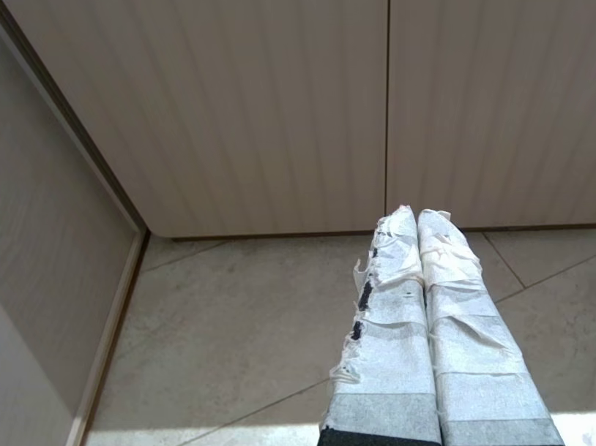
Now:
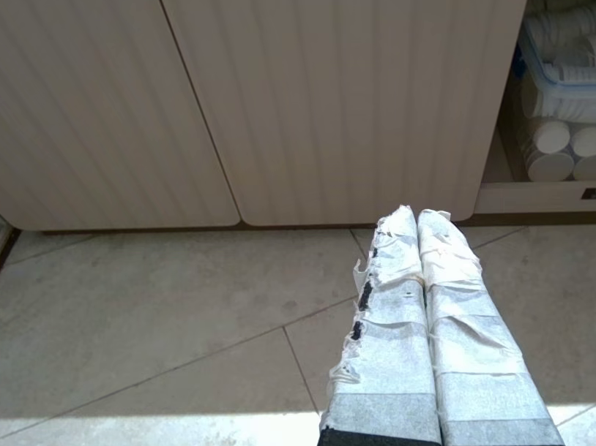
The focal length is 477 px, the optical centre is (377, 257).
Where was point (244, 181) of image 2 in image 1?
[402, 185]
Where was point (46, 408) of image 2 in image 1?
[213, 417]
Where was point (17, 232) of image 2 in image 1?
[147, 238]
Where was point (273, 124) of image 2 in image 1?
[454, 128]
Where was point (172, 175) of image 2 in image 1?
[333, 179]
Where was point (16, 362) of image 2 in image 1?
[173, 371]
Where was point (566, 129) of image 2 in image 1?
out of view
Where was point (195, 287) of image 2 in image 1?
[339, 293]
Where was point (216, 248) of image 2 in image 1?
[351, 253]
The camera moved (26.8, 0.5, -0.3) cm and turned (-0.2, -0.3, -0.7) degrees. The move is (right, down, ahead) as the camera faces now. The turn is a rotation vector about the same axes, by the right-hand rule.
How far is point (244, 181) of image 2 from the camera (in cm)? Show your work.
Match in image 1: (402, 185)
Lens distortion: small
With the camera's turn undone = (402, 185) rotated by (0.2, 0.3, 0.7) degrees = (405, 184)
Parallax in x = 405 − 244 = 161 px
Pixels from centre = 405 − 377 = 28 px
Depth = (focal length × move right − pixels from centre × move ahead) / parallax = (477 × 26.8 − 28 × (-0.3)) / 161 = (12783.6 − (-8.4)) / 161 = 12792 / 161 = 79.5 cm
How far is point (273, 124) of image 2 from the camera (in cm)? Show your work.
Match in image 1: (454, 128)
Lens distortion: small
With the camera's turn undone = (454, 128) rotated by (0.2, 0.3, 0.7) degrees = (458, 127)
Parallax in x = 458 − 273 = 185 px
Pixels from centre = 458 − 377 = 81 px
Depth = (focal length × move right − pixels from centre × move ahead) / parallax = (477 × 26.8 − 81 × (-0.3)) / 185 = (12783.6 − (-24.3)) / 185 = 12807.9 / 185 = 69.2 cm
